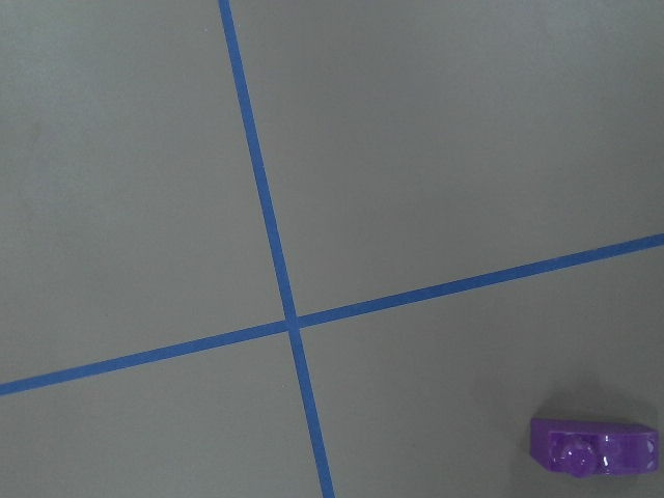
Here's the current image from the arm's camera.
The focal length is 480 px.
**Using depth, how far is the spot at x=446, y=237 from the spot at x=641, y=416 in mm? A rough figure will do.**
approximately 220mm

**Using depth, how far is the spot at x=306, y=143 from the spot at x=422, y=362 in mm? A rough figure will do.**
approximately 217mm

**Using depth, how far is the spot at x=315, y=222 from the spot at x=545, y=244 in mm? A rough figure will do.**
approximately 199mm

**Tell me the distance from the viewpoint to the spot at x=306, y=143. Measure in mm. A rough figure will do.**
approximately 432mm

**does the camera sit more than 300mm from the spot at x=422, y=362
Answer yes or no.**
yes

